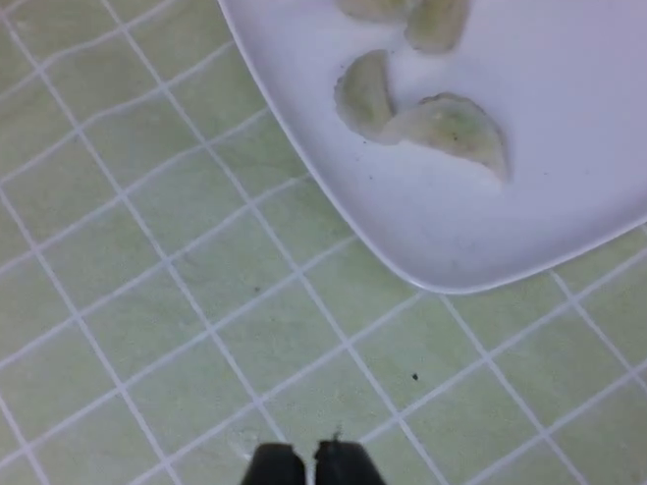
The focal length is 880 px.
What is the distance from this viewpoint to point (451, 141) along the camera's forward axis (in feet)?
1.334

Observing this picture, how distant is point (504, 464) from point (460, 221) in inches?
4.32

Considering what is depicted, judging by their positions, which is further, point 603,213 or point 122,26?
point 122,26

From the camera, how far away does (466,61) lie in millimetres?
436

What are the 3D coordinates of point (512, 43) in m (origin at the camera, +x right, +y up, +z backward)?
(0.091, 0.096, -0.439)

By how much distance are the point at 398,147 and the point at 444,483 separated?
0.155 meters

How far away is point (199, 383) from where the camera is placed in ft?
1.280

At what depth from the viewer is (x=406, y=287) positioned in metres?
0.403

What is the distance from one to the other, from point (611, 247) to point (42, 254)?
262mm

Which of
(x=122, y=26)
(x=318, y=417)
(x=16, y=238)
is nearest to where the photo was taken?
(x=318, y=417)

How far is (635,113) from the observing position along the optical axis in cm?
42.6

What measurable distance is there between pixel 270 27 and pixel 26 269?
16.5 centimetres

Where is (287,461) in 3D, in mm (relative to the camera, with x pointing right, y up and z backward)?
(-4, -26, -105)

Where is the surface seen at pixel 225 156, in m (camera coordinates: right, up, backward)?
(-0.047, 0.041, -0.425)

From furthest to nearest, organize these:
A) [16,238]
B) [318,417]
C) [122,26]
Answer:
[122,26] > [16,238] > [318,417]

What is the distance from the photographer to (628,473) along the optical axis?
0.374m

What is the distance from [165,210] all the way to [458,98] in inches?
5.75

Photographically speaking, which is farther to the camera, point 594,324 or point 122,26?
point 122,26

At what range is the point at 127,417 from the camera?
1.264ft

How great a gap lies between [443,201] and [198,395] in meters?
0.142

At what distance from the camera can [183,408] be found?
0.386 metres

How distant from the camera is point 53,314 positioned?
401 millimetres

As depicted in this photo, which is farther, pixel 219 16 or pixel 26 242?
pixel 219 16
